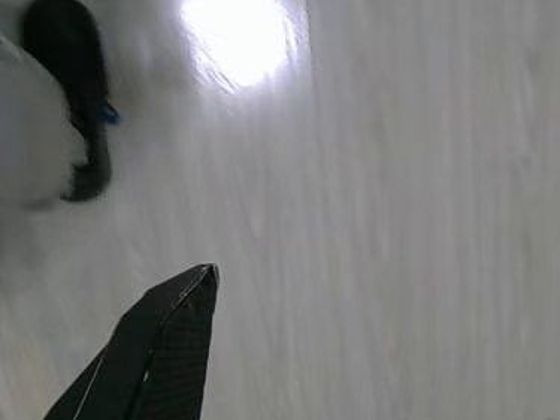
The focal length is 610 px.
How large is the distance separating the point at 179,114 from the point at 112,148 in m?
0.073

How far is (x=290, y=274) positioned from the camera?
2.186 ft

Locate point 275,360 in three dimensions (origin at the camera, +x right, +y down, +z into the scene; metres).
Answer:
(-0.004, 0.173, 0.695)

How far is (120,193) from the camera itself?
62.1 cm

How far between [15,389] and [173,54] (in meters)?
0.387

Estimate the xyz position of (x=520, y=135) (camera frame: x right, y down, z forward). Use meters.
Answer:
(0.266, -0.082, 0.642)

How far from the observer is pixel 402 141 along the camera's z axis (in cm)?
63.3

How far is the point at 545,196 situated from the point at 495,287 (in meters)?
0.123

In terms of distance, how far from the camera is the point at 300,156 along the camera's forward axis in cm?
62.9

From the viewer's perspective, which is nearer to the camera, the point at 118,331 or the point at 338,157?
the point at 118,331

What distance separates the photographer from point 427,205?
0.658 m

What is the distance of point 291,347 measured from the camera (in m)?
0.693

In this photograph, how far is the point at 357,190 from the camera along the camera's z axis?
64.5 centimetres

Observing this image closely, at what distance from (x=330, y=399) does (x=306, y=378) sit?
0.139ft

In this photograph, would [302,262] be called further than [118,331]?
Yes

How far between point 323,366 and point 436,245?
19.4 cm

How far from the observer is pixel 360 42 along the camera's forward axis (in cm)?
60.1

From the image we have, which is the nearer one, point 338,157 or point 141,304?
point 141,304

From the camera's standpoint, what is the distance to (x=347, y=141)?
62.9cm

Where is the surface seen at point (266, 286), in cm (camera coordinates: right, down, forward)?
(-1.4, 8.4, 66.7)

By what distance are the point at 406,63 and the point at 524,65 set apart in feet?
0.430
